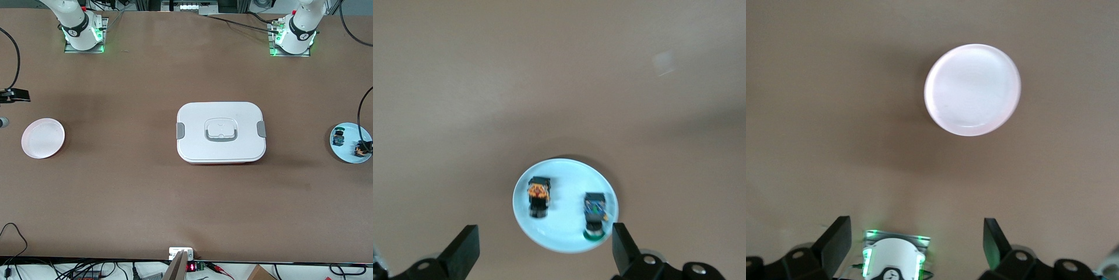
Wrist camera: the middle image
Input: depth of the orange switch at 539,198
In cm, please.
Output: 39.0 cm
Input: Camera distance of the blue-green cap at 595,213, in cm?
Output: 38.3 cm
Input: Which object lies further away from the lens, pixel 567,201 or pixel 531,49?
Output: Pixel 567,201
Input: camera to the light blue plate at 565,201 distance pls
In cm, please.
Output: 41.7 cm
Input: Find the depth of pixel 545,131. In cm, please.
Output: 39.0 cm
Input: What is the depth value of pixel 433,55, in cm?
Output: 38.4 cm
Input: From the blue-green cap at 595,213, how far is pixel 567,201, in cm?
Output: 5.8 cm
